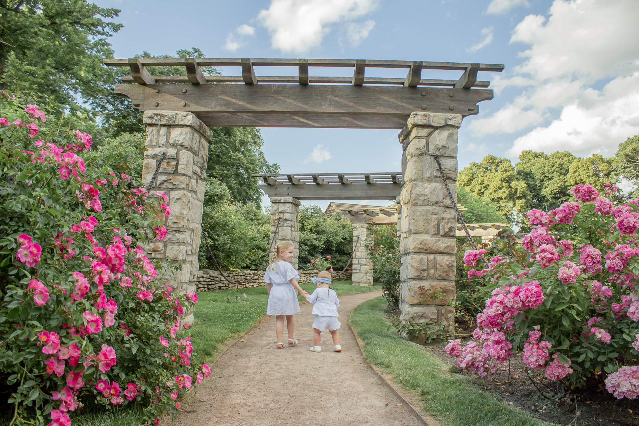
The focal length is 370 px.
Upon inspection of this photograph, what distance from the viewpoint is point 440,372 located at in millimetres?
3729

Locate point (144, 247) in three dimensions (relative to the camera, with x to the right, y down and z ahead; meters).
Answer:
(-2.47, 0.49, 5.16)

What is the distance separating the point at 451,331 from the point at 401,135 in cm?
322

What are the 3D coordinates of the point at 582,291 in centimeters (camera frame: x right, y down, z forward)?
(196, 58, 273)

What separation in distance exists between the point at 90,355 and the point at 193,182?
3.90m

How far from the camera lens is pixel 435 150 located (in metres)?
5.47

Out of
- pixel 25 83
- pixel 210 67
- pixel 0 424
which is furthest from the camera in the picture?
pixel 210 67

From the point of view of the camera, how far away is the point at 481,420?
2566mm

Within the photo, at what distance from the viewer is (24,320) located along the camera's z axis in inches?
71.9

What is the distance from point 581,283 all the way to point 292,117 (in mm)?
4803

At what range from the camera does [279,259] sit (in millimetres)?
5195

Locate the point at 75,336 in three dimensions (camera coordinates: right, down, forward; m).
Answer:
(-1.24, 0.62, 1.86)

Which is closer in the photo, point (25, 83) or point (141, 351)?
point (141, 351)

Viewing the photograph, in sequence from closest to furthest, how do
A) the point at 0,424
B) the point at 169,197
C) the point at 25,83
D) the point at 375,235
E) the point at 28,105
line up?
1. the point at 0,424
2. the point at 28,105
3. the point at 169,197
4. the point at 25,83
5. the point at 375,235

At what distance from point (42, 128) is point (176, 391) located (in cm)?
209

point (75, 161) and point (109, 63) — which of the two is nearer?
point (75, 161)

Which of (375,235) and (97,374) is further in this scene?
(375,235)

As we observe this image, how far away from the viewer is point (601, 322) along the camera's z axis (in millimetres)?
2654

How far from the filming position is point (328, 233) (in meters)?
19.4

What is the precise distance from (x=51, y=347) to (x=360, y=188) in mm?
11009

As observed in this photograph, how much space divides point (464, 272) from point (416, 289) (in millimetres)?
1793

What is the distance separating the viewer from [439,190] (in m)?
5.41

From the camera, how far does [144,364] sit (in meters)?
2.51
